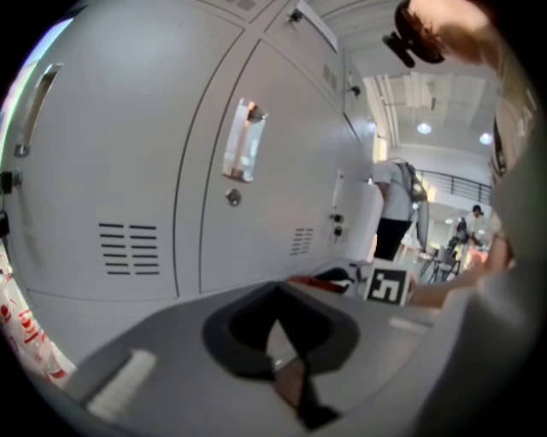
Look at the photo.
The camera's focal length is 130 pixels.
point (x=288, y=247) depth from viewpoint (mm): 257
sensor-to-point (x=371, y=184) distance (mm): 513
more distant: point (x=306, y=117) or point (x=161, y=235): point (x=306, y=117)
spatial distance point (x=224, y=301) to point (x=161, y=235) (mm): 108
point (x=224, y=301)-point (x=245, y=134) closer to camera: point (x=224, y=301)
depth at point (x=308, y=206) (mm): 271
